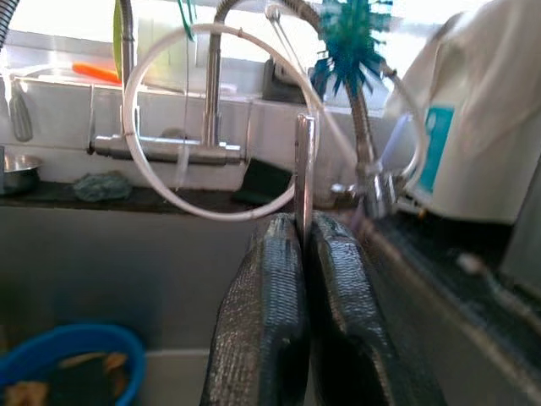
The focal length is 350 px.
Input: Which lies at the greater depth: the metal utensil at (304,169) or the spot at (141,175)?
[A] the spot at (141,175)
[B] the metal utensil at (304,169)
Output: [A] the spot at (141,175)
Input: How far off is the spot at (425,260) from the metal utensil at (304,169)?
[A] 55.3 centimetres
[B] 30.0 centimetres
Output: [B] 30.0 centimetres
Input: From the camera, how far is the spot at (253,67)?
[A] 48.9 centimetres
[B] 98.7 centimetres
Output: [A] 48.9 centimetres
